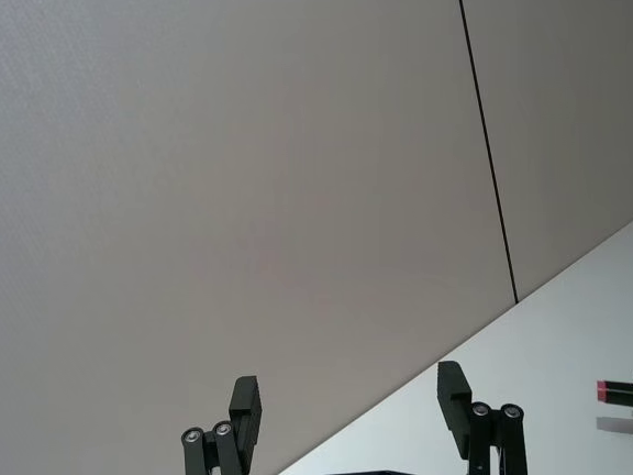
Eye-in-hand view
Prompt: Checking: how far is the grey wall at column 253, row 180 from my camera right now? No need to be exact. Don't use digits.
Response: thirteen inches

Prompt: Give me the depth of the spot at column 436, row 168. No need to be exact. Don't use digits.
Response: sixteen inches

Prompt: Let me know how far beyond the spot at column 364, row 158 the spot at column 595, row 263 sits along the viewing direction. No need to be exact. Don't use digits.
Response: six inches

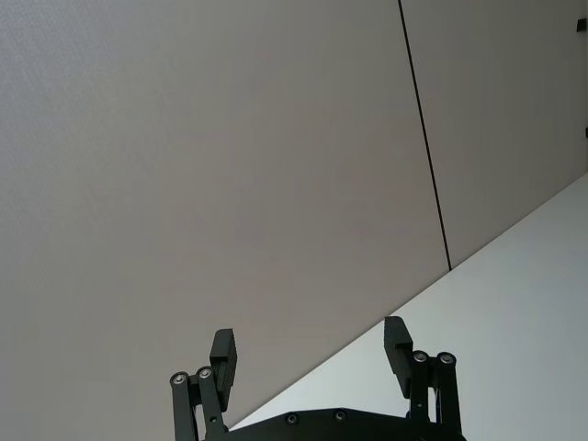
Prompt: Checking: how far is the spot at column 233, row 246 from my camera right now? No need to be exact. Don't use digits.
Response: thirteen inches

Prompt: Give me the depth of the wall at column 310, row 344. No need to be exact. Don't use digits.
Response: fifteen inches

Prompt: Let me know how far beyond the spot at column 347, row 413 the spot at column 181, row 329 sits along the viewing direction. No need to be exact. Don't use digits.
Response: eight inches

